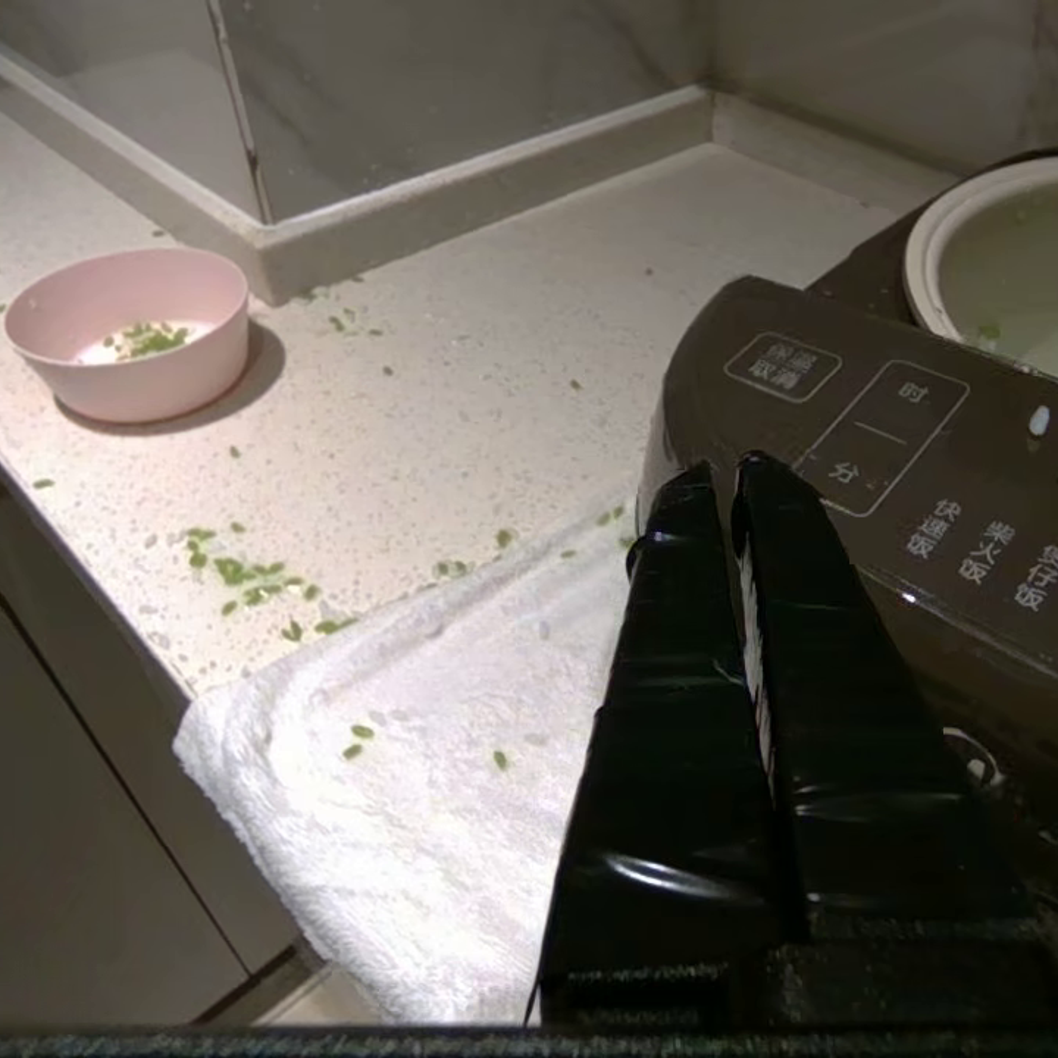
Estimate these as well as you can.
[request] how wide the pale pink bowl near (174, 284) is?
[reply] approximately 11.9 centimetres
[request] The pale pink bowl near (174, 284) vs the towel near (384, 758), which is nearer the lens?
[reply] the towel
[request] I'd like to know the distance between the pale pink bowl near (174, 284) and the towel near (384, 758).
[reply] approximately 34.8 centimetres
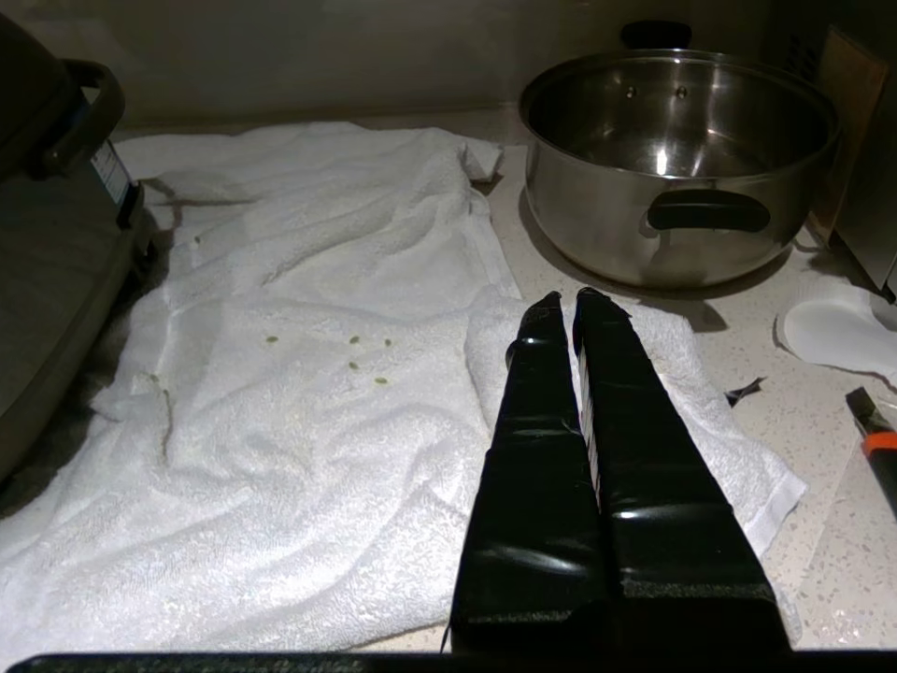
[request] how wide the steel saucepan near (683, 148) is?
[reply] approximately 22.2 centimetres
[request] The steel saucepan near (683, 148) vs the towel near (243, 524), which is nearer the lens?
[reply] the towel
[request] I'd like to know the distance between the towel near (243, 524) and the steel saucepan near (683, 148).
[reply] approximately 49.4 centimetres
